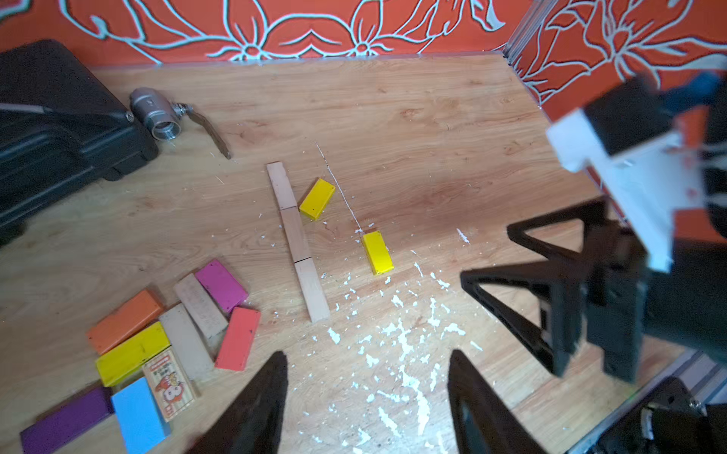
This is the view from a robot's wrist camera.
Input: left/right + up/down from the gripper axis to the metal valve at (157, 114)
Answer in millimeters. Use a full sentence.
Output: It's 288 mm left and 51 mm up in the gripper's frame.
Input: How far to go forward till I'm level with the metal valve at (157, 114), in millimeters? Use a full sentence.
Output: The gripper's remaining advance to be level with the metal valve at (157, 114) is 309 mm.
